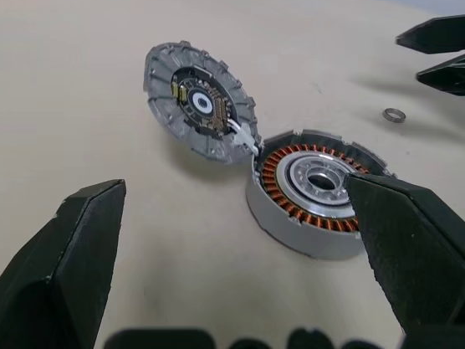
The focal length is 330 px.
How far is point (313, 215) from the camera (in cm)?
17.2
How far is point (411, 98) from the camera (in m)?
0.315
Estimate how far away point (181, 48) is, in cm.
20.5
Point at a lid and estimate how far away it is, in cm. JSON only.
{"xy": [198, 101], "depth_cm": 20.0}
